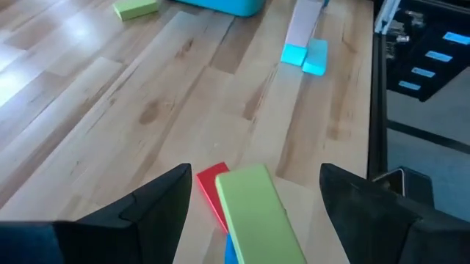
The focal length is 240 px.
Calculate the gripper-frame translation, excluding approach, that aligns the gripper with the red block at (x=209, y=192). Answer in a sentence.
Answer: Adjust 3.5 cm to the left and 6.9 cm down.
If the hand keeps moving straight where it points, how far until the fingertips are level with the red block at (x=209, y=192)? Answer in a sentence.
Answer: I'd say 8.9 cm.
